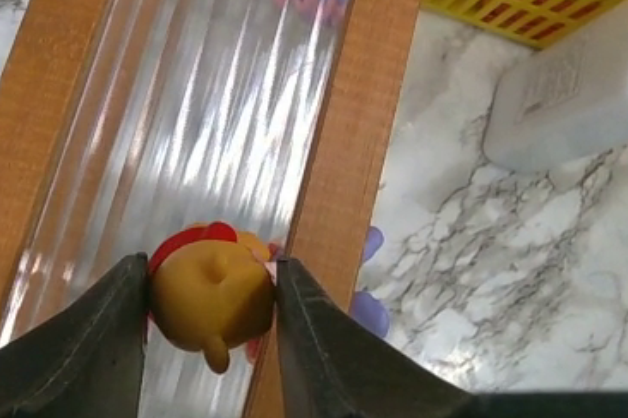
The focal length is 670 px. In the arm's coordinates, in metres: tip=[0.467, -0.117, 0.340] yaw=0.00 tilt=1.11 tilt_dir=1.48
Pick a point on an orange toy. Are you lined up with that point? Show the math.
Orange toy: pixel (210, 274)
Where the gripper would land if it went straight down: (211, 269)
Offset right in the picture ≈ -0.002 m
Offset up in the picture ≈ -0.002 m
Picture right, in the arm's axes = (cos(yaw), sin(yaw)) = (cos(0.00), sin(0.00)) = (1.000, 0.000)
Picture up, in the arm's axes = (-sin(yaw), cos(yaw)) = (0.000, 1.000)
Move = offset right · picture right + offset up · picture up = -0.002 · (1.000, 0.000) + (-0.002) · (0.000, 1.000) = (-0.002, -0.002) m
Goal = tip + move = (0.467, -0.117) + (-0.002, -0.002) = (0.465, -0.119) m
Length of the move = √((-0.002)² + (-0.002)²) = 0.003 m
Lined up (within 0.02 m)? 0.003 < 0.02, so yes
